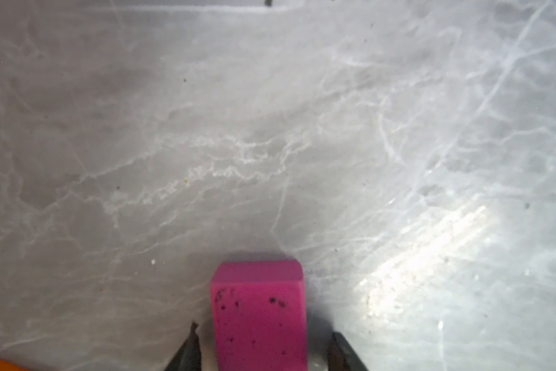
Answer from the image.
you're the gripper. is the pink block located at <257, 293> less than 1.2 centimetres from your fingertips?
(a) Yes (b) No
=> (b) No
